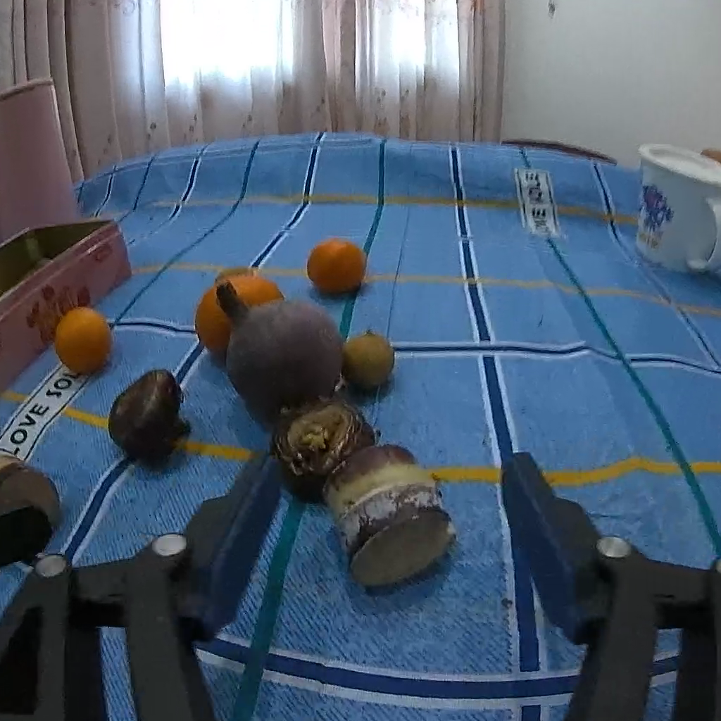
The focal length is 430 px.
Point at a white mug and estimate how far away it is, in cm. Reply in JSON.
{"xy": [681, 218], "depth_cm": 28.8}
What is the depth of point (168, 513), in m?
0.133
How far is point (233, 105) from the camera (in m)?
1.149
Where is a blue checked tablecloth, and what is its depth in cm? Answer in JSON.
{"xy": [629, 396], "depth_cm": 18.0}
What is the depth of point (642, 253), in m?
0.341
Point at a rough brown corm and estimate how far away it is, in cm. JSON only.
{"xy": [320, 436], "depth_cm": 14.2}
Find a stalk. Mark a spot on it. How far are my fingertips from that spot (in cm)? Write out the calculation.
Where the fingertips would meet: pixel (391, 465), depth ≈ 12.9 cm
Stalk: pixel (391, 519), depth ≈ 10.8 cm
Forward = object depth - fingertip depth = 10.8 - 12.9 = -2.1 cm
Right of the fingertips ≈ 0.0 cm
Down from the fingertips ≈ 0.9 cm
Straight-line distance = sqrt(forward^2 + right^2 + down^2) = sqrt((-2.1)^2 + 0.0^2 + 0.9^2) = 2.3 cm
